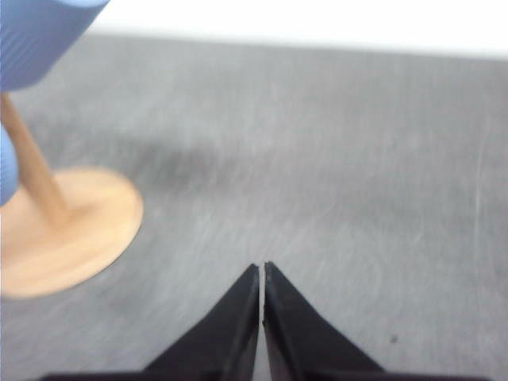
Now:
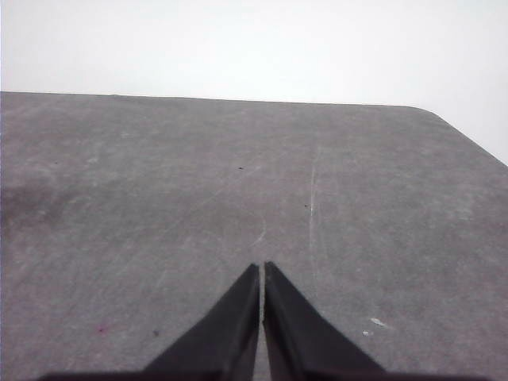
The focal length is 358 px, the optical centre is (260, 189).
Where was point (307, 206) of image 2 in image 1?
[472, 203]
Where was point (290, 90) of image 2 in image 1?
[455, 41]
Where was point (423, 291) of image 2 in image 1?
out of view
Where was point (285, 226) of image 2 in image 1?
[446, 226]
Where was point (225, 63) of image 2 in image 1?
[382, 9]
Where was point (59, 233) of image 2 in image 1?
[230, 204]
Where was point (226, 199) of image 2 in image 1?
[380, 184]
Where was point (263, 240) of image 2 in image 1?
[421, 239]
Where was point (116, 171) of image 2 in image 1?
[270, 139]
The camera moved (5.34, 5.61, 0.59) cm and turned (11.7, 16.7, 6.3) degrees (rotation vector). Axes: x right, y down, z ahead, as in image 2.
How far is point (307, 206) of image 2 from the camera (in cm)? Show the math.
Same point in image 1: (472, 203)
Lens distortion: small
Corrected for the turn = (472, 203) rotated by (-11.7, -16.7, -6.3) degrees = (356, 256)
Disparity in y = 256 - 206 = 50 px
Pixels from centre = 256 - 189 = 67 px
Depth = (focal length × move down - pixels from centre × move ahead) / disparity = (358 × 5.61 - 67 × 0.59) / 50 = (2008.38 - 39.53) / 50 = 1968.85 / 50 = 39.4 cm
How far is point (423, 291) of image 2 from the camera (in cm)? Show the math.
Same point in image 1: out of view, so can't triangulate
Estimated depth ≈ 29.2 cm
